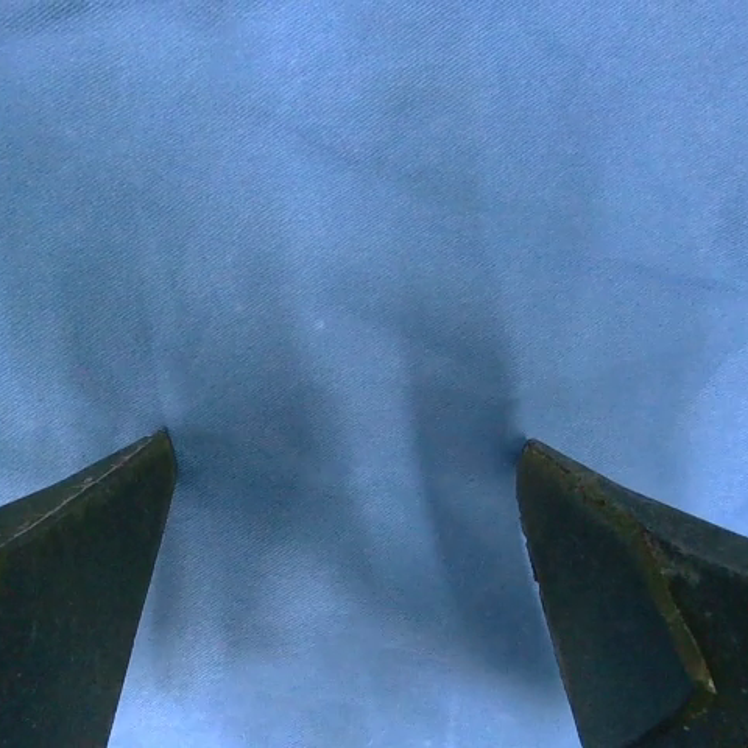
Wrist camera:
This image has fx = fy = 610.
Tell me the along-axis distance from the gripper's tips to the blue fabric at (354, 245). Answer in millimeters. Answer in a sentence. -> In the pointing direction, the distance still to close between the jaws and the blue fabric at (354, 245) is 31mm.
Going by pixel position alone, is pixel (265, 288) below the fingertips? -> No.
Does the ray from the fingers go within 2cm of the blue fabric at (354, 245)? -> No.
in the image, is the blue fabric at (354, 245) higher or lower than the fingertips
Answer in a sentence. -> In the image, the blue fabric at (354, 245) appears higher than the fingertips.
